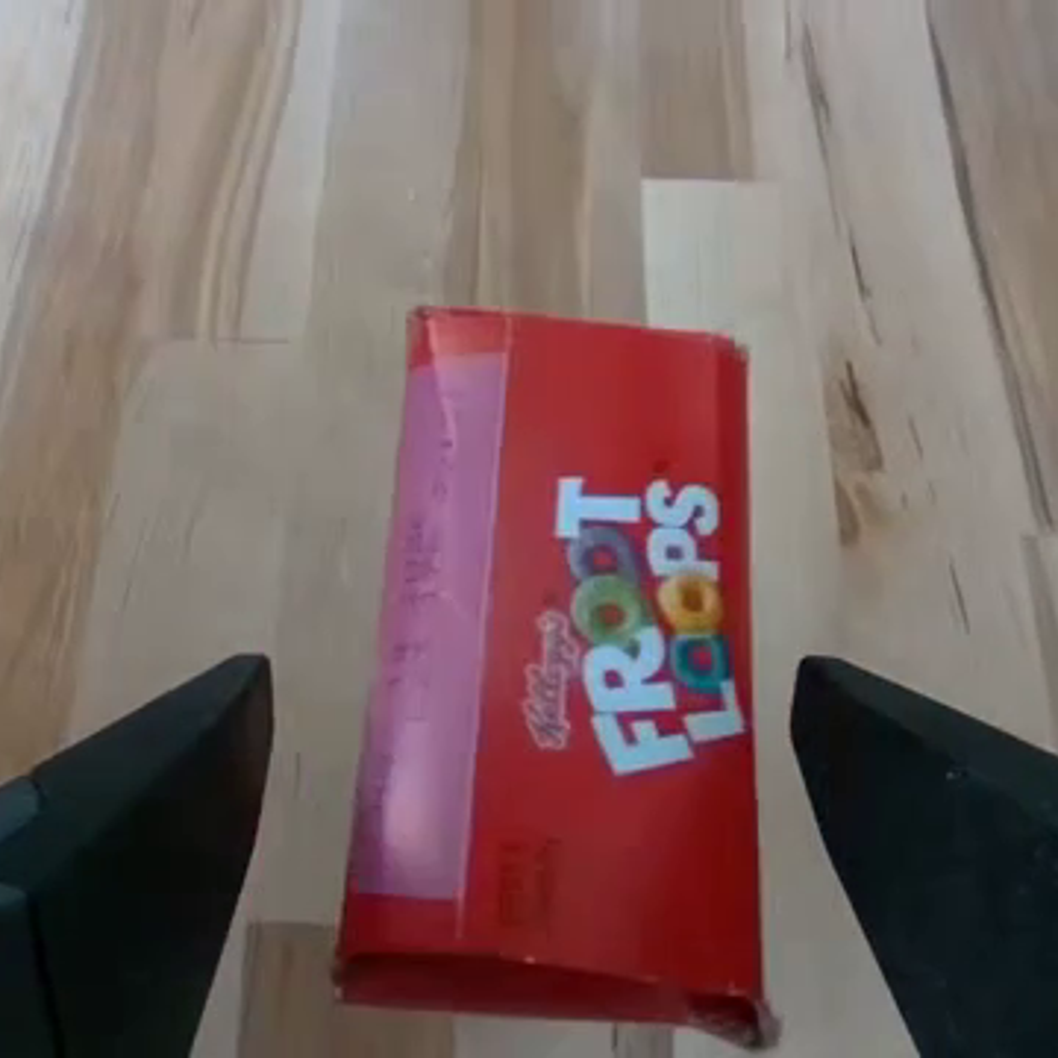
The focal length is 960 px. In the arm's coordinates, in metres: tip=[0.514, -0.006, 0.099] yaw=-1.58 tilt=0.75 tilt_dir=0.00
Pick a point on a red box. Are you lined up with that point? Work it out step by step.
Red box: at (553, 862)
Where the gripper would land if lowered straight down: (546, 702)
Error right in the image ≈ -0.001 m
Error up in the image ≈ -0.018 m
Image right, in the arm's axes = (cos(yaw), sin(yaw)) = (cos(-1.58), sin(-1.58)) = (-0.009, -1.000)
Image up, in the arm's axes = (-sin(yaw), cos(yaw)) = (1.000, -0.009)
Move = error right · image right + error up · image up = -0.001 · (-0.009, -1.000) + (-0.018) · (1.000, -0.009) = (-0.018, 0.001) m
Target = tip + move = (0.514, -0.006) + (-0.018, 0.001) = (0.496, -0.005) m
Distance to move = √((-0.018)² + 0.001²) = 0.018 m
Lined up (within 0.02 m)? 0.018 < 0.02, so yes
